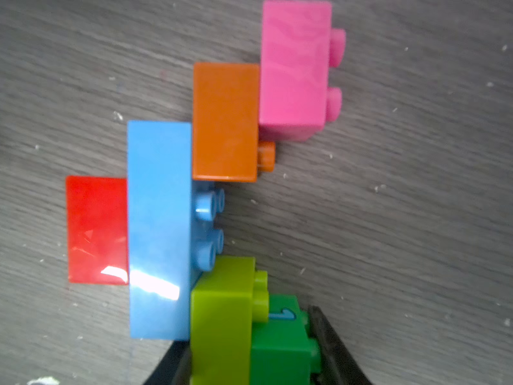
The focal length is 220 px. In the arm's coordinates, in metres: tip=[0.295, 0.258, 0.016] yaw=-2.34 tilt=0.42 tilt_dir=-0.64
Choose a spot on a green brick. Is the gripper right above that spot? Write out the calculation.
Green brick: at (284, 352)
Spot straight below the gripper: (265, 317)
Error right in the picture ≈ 0.007 m
Error up in the picture ≈ 0.010 m, after correcting for the viewing angle (in raw pixels, the point is below the landing spot)
Picture right, in the arm's axes = (cos(yaw), sin(yaw)) = (cos(-2.34), sin(-2.34)) = (-0.696, -0.718)
Picture up, in the arm's axes = (-sin(yaw), cos(yaw)) = (0.718, -0.696)
Move = error right × picture right + error up × picture up = 0.007 × (-0.696, -0.718) + 0.010 × (0.718, -0.696) = (0.002, -0.012) m
Target = tip + move = (0.295, 0.258) + (0.002, -0.012) = (0.297, 0.246) m
Distance to move = √(0.002² + (-0.012)²) = 0.012 m
Lined up (within 0.02 m)? 0.012 < 0.02, so yes
